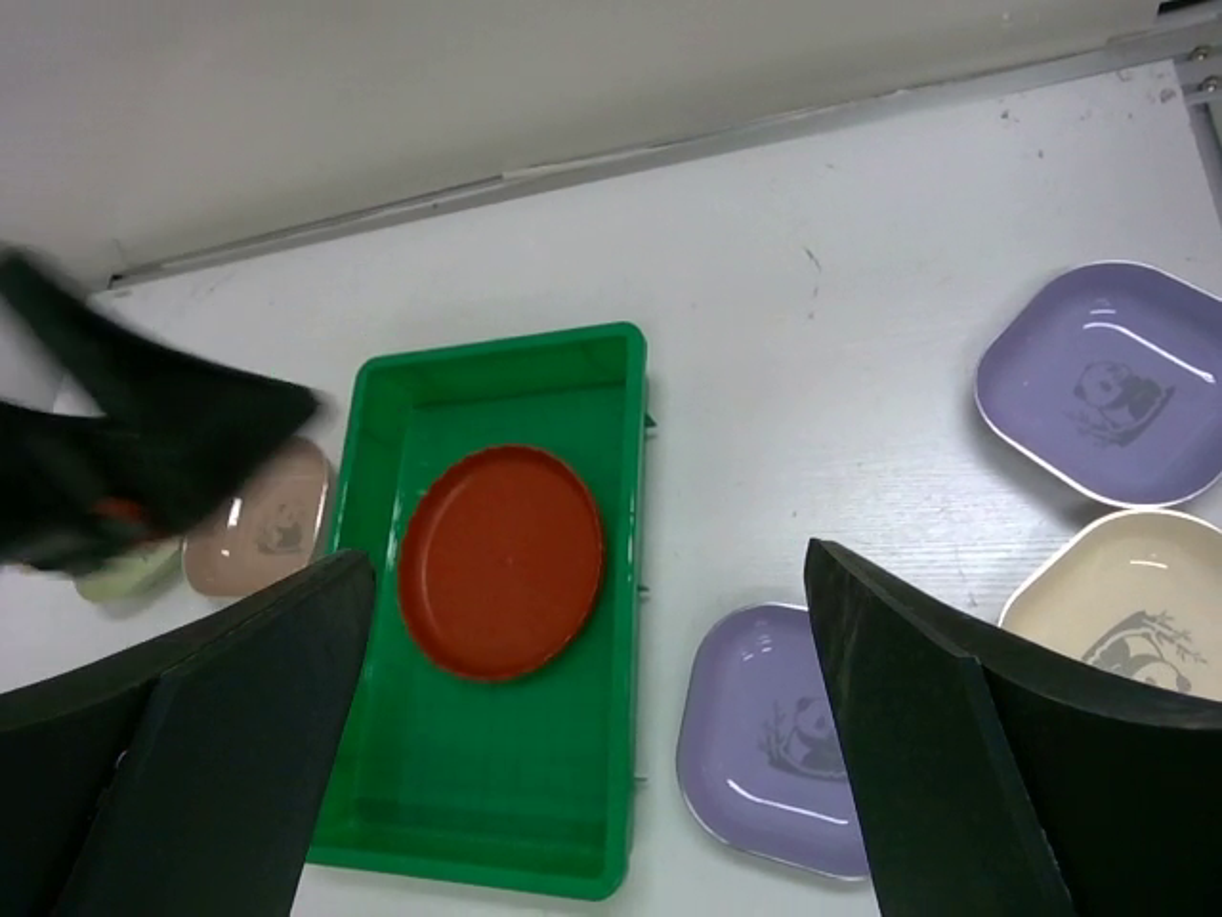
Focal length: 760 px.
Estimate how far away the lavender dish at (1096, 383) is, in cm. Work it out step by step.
Physical size: about 15.1 cm
Opposite edges: (1098, 264), (1098, 499)
Size in the image = 499 - 264 = 235 px
Depth = focal length * physical size / size in the image = 760 * 15.1 / 235 = 48.8 cm
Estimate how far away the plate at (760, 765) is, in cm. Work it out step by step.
Physical size: about 14.4 cm
Opposite edges: (724, 620), (784, 863)
Size in the image = sqrt((784 - 724)^2 + (863 - 620)^2) = 250 px
Depth = focal length * physical size / size in the image = 760 * 14.4 / 250 = 43.8 cm
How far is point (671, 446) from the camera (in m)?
0.564
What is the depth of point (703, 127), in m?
0.659
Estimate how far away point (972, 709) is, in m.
0.080
